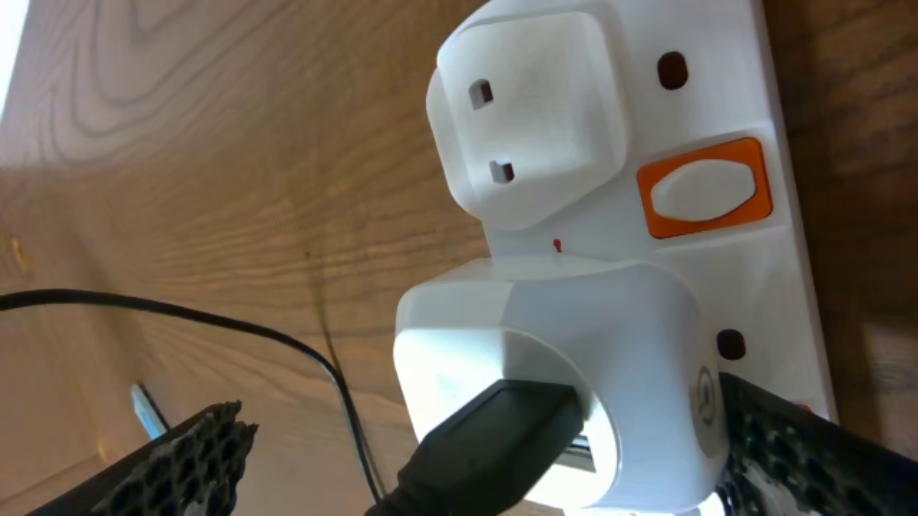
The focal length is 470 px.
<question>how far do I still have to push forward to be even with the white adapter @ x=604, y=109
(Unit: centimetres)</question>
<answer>I'd say 2.1 centimetres.</answer>
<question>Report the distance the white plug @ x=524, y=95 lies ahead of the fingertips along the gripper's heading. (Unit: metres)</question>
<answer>0.033 metres forward.</answer>
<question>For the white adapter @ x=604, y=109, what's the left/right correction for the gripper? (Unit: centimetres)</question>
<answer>About 2.9 centimetres right.</answer>
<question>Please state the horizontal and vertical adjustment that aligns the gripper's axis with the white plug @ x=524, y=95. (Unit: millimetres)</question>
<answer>The gripper should go 15 millimetres right and 61 millimetres up.</answer>
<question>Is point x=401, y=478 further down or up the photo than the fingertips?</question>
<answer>Point x=401, y=478 is further down in the photo.</answer>
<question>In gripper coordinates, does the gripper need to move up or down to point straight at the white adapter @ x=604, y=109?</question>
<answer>It's up in the gripper's frame.</answer>
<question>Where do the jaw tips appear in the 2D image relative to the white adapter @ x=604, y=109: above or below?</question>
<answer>The jaw tips appear below the white adapter @ x=604, y=109 in the 2D image.</answer>
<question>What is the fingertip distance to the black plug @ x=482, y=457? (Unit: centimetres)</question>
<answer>approx 3.4 centimetres</answer>
